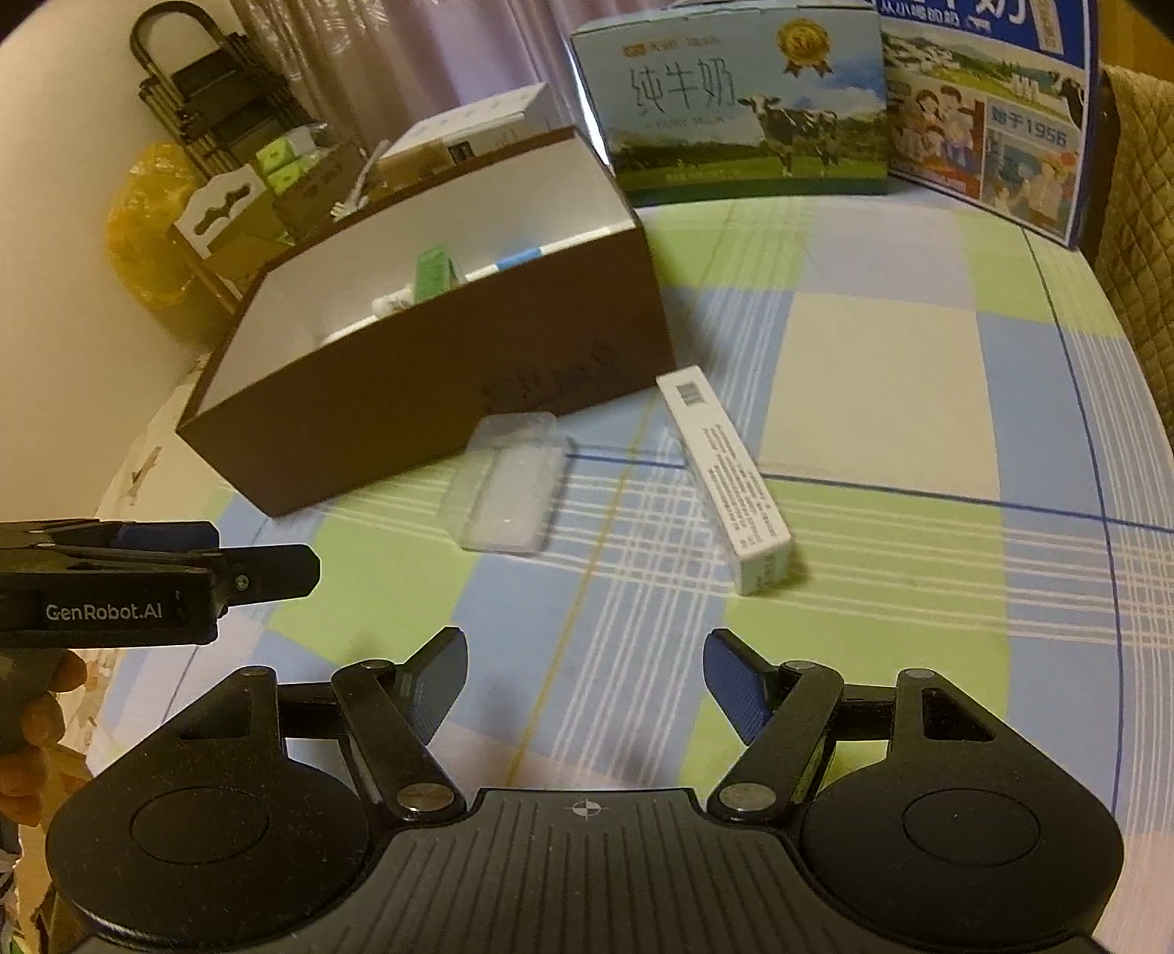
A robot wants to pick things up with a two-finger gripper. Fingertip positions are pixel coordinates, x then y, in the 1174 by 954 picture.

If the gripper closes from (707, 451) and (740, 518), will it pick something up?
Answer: No

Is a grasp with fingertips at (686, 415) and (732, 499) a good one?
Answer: No

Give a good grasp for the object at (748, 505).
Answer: [[681, 499], [762, 468]]

